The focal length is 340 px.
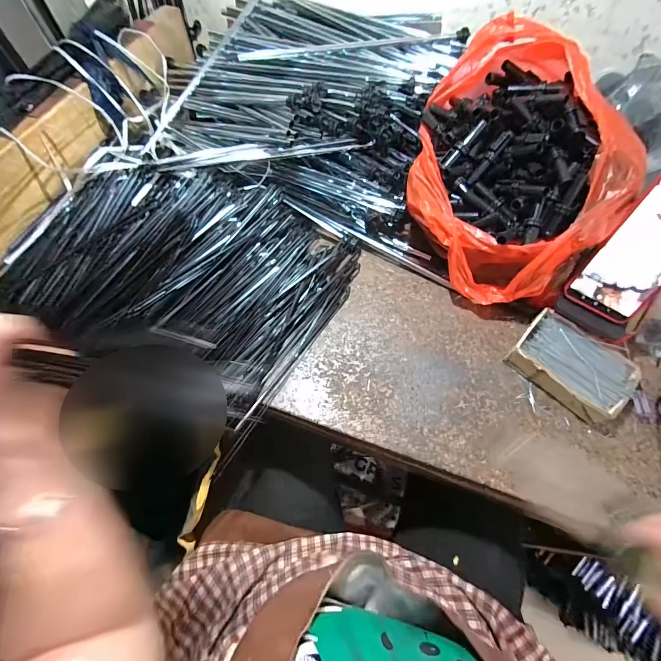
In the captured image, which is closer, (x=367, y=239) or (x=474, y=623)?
(x=474, y=623)

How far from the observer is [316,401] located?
0.42m

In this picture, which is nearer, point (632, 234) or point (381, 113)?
point (632, 234)

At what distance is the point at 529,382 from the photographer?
17.08 inches

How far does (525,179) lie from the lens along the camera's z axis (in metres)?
0.42

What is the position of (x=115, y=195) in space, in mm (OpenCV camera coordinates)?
(-303, -191, 486)

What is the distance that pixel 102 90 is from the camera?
0.52 metres

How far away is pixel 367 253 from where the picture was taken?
53.2cm

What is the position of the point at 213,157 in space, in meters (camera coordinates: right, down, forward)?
(-0.169, -0.250, 0.499)

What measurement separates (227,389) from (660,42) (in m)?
0.80

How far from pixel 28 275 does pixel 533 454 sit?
24.07 inches

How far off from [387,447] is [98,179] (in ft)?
1.76

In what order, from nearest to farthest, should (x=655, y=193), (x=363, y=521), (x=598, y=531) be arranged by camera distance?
(x=598, y=531)
(x=655, y=193)
(x=363, y=521)

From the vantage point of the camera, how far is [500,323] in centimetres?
47.8

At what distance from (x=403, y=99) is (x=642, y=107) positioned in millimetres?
343

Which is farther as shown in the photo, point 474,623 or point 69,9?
point 69,9

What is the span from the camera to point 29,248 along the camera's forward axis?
477 mm

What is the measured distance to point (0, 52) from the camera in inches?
26.72

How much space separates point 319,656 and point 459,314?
0.41 m

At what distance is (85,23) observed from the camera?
21.46 inches

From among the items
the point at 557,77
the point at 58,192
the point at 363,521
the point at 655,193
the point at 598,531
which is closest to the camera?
the point at 598,531

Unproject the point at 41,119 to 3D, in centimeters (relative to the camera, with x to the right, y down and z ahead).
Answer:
(-40.0, -29.2, 48.0)

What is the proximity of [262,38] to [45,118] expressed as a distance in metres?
0.35
